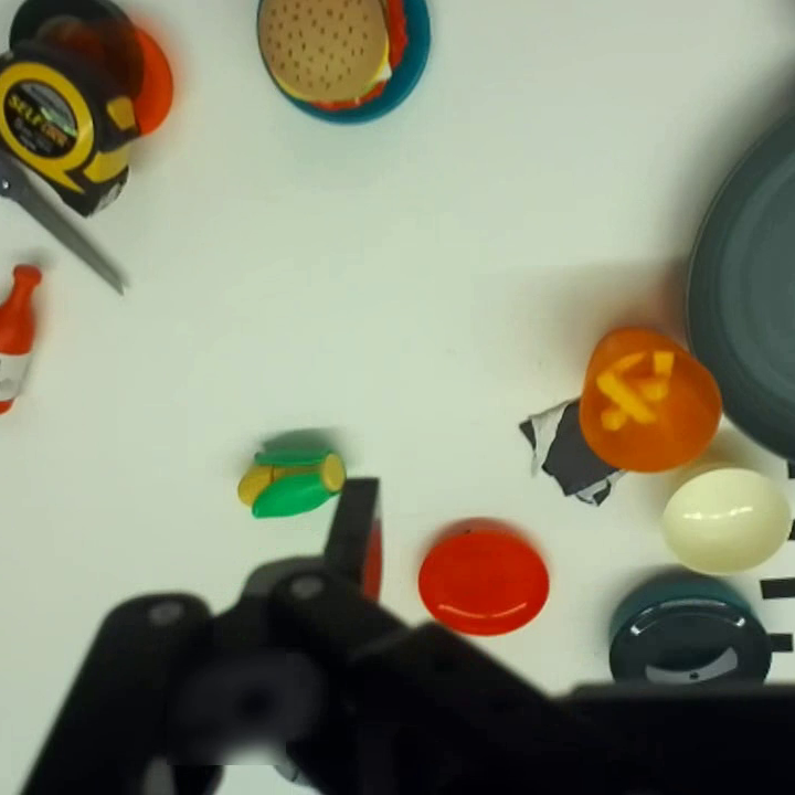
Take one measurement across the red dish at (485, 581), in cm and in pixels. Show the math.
True size ≈ 9.9 cm
Edge pixels: (426, 550), (542, 608)
Apparent size = √((542 - 426)² + (608 - 550)²) = 130 px
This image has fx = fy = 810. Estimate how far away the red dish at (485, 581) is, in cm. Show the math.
Distance = focal length · true size / apparent size = 810 · 9.9 / 130 = 61.7 cm
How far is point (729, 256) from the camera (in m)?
0.487
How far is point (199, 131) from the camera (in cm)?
50.1
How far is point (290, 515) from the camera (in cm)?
60.4
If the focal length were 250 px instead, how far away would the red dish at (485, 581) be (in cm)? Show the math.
Distance = focal length · true size / apparent size = 250 · 9.9 / 130 = 19.0 cm
